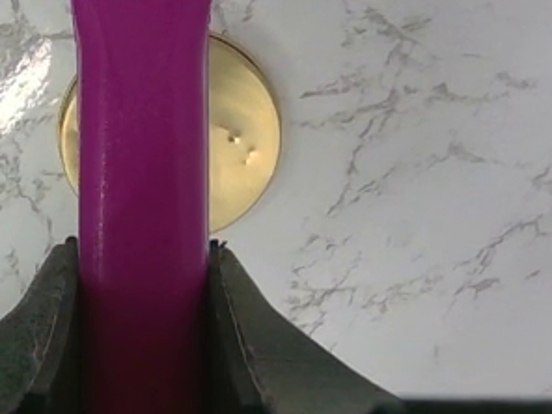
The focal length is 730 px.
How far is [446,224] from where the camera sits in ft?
1.059

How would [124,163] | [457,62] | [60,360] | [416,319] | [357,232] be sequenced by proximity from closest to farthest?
1. [60,360]
2. [124,163]
3. [457,62]
4. [357,232]
5. [416,319]

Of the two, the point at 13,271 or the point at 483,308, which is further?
the point at 483,308

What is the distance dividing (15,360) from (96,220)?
0.117 ft

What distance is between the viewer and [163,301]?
0.394 ft

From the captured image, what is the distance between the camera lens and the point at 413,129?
298mm

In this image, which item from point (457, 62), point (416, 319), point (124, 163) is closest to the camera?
point (124, 163)

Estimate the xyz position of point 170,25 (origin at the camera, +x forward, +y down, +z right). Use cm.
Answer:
(11.8, -3.0, -1.7)

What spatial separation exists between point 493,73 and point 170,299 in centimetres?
21.1

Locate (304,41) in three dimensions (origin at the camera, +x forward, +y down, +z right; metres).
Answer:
(0.272, -0.061, 0.010)

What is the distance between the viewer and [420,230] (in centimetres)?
32.2

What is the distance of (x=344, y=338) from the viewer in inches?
13.46

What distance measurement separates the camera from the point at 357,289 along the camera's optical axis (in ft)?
1.085

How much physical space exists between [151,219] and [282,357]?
38 millimetres

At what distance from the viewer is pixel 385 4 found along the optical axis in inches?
10.70

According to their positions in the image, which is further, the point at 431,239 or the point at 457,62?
the point at 431,239

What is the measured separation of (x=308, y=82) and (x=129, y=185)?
6.78 inches

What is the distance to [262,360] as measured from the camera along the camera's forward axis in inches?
3.57

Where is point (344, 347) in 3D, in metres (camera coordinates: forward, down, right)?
(0.344, 0.064, 0.030)

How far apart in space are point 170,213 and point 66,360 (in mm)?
33

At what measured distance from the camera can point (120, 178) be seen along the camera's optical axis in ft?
0.384

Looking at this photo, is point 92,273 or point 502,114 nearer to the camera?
point 92,273
